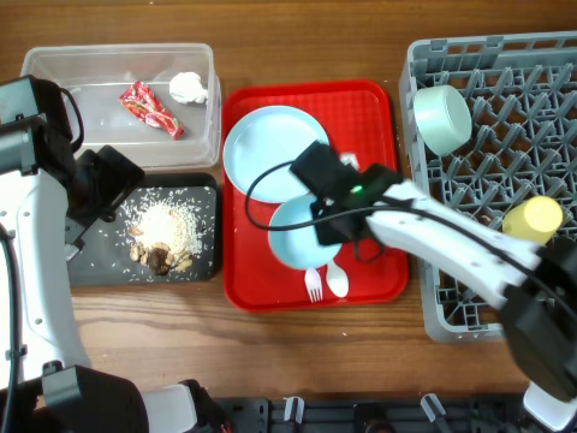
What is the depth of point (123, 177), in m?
0.660
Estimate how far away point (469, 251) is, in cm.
49.6
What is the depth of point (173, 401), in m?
0.641
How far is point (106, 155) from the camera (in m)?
0.690
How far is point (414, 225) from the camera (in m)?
0.541
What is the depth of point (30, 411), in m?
0.458
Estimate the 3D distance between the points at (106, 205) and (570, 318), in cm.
52.1
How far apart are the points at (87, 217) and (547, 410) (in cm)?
57.9
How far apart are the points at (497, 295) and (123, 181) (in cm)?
45.5
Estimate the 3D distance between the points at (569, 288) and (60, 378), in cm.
42.6
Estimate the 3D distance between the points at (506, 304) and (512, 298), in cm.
0.7
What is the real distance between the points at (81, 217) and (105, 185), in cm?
4.7
